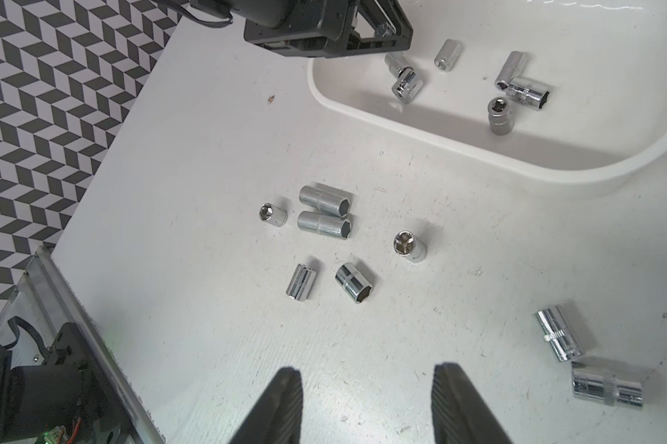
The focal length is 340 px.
If the robot exchanged the positions of the short socket near <272, 214> and the small socket near <499, 107>, would the short socket near <272, 214> appear on the right or left of the small socket near <499, 107>?

Right.

Knock the small socket near <499, 107> into the short socket near <272, 214>: which way does the short socket near <272, 214> go on camera, left or right?

Left.

